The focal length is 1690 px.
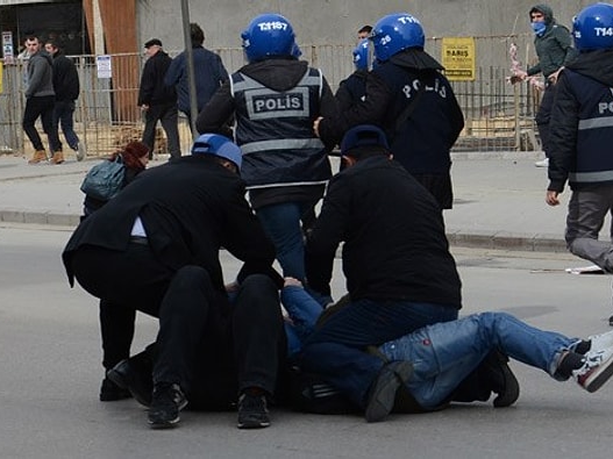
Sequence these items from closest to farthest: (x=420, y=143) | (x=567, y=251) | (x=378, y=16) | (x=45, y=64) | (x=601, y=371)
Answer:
(x=601, y=371) → (x=420, y=143) → (x=567, y=251) → (x=45, y=64) → (x=378, y=16)

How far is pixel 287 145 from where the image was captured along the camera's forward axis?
9.18 metres

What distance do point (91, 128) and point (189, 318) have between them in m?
19.9

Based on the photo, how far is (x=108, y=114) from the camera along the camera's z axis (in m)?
26.6

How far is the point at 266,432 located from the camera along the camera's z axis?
7032 mm

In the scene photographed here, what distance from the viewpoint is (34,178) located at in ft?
74.1

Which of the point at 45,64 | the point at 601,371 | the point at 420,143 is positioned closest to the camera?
the point at 601,371

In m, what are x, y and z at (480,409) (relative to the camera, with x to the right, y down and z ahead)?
(0.77, 0.80, 7.43)

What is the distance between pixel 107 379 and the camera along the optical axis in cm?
765

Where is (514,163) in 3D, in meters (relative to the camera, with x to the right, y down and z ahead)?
(2.71, -0.86, 21.94)

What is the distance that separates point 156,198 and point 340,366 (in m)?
1.06

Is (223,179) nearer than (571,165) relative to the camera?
Yes

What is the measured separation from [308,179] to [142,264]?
2250 millimetres

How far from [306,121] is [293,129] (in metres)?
0.08

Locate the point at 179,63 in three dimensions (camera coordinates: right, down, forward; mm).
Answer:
(-1396, -1831, 18607)

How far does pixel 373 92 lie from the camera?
9011mm

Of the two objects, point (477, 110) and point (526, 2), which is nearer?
point (477, 110)

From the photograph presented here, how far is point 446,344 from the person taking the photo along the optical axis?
705cm

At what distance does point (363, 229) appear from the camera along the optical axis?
725cm

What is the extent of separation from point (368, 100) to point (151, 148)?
14.0 meters

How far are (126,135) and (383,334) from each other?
19107mm

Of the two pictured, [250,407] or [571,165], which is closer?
[250,407]

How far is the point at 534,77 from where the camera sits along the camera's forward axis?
21.4 meters
